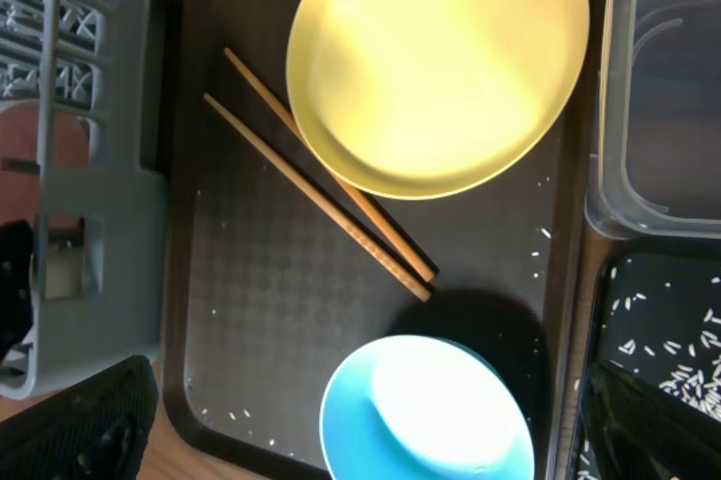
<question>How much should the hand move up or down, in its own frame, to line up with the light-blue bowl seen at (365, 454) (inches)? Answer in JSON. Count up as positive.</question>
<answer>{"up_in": -6.5}</answer>
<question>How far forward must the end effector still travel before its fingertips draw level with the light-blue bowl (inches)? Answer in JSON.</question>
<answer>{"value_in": 4.6}</answer>
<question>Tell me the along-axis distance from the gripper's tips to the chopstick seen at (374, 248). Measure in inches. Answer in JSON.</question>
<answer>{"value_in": 7.4}</answer>
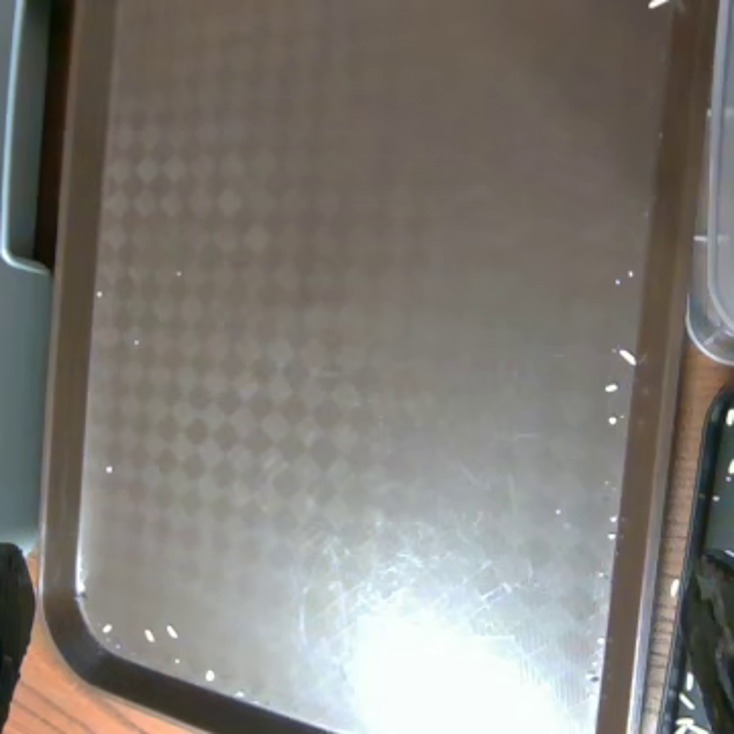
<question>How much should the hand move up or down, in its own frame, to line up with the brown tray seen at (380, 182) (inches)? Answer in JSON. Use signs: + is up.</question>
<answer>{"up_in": 0.9}</answer>
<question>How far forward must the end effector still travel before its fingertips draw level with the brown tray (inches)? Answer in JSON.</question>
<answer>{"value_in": 8.9}</answer>
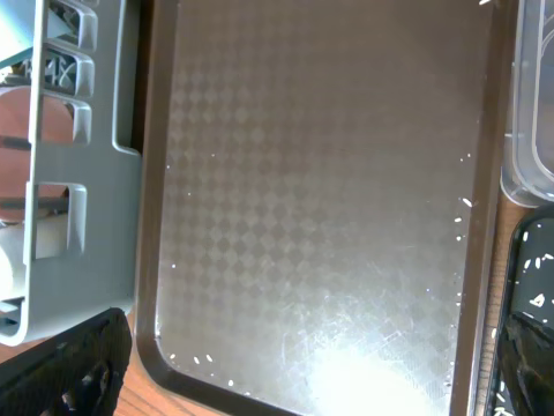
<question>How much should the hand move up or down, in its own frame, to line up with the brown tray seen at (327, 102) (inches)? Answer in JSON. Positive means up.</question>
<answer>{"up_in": 0.9}</answer>
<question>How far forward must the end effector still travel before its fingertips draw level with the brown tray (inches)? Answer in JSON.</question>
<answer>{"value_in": 8.9}</answer>
